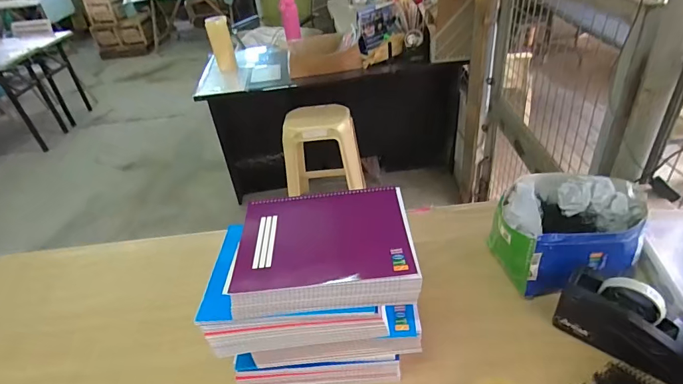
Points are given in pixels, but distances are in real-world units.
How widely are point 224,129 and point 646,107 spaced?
85.13 inches

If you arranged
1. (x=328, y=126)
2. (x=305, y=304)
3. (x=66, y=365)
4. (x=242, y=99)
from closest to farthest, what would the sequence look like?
(x=305, y=304)
(x=66, y=365)
(x=328, y=126)
(x=242, y=99)

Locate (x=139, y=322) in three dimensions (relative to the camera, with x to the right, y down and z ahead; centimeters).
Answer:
(-39.5, 25.5, 79.0)

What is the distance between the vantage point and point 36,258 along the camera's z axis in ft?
3.37

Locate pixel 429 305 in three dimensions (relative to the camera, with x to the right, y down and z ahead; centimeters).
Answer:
(15.5, 20.1, 71.5)

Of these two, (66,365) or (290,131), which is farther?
(290,131)

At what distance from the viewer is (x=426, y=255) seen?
2.775 feet

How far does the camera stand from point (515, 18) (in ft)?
5.83

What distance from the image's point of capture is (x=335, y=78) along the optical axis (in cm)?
237.8

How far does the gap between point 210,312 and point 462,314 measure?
1.361ft

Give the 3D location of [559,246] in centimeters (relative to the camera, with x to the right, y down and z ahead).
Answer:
(36.4, 9.1, 67.5)

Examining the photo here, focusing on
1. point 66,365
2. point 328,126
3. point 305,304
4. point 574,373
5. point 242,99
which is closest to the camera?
point 305,304

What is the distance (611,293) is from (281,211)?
53.2 centimetres

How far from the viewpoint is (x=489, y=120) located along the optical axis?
215.9 cm

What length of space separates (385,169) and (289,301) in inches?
94.81

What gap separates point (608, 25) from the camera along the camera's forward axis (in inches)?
40.52

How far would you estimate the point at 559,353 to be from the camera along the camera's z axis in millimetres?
636

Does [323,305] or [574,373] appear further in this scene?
[574,373]

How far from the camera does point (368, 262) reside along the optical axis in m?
0.56

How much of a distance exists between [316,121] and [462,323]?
168.2 centimetres

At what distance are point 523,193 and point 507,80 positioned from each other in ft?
4.25

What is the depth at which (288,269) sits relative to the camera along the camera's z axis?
0.57 meters

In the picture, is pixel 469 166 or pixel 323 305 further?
pixel 469 166
